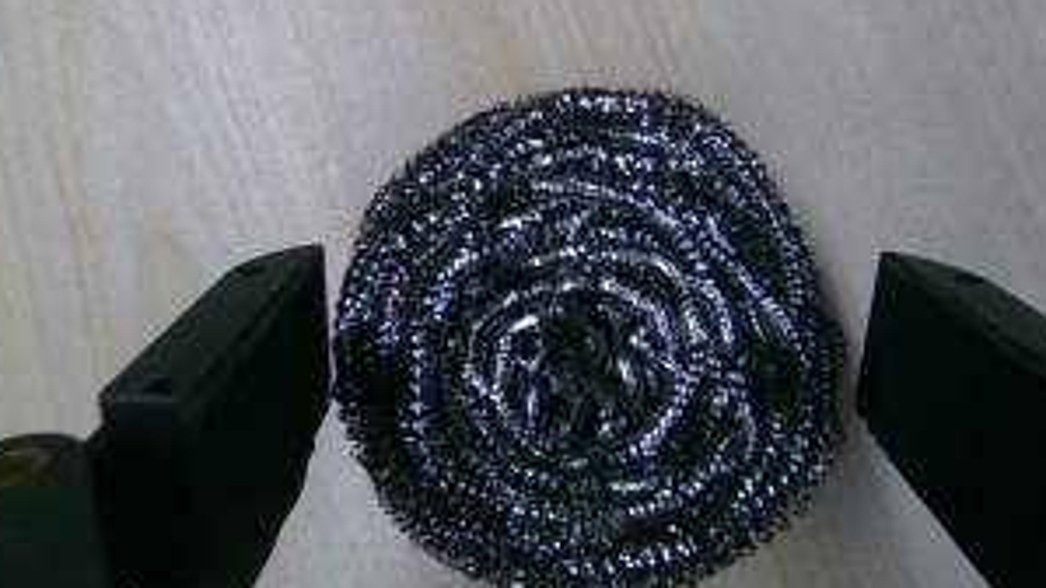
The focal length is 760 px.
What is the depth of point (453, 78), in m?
0.121
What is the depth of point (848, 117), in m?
0.114
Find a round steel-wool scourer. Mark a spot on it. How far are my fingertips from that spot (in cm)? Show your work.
Where the fingertips would meet: at (580, 278), depth ≈ 11.2 cm
Round steel-wool scourer: at (676, 369), depth ≈ 7.9 cm
Ahead = object depth − fingertip depth = 7.9 − 11.2 = -3.3 cm
Right of the fingertips ≈ 0.7 cm
Down from the fingertips ≈ 0.7 cm
Total distance = √(ahead² + right² + down²) = √((-3.3)² + 0.7² + 0.7²) = 3.4 cm
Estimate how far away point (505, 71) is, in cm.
12.0
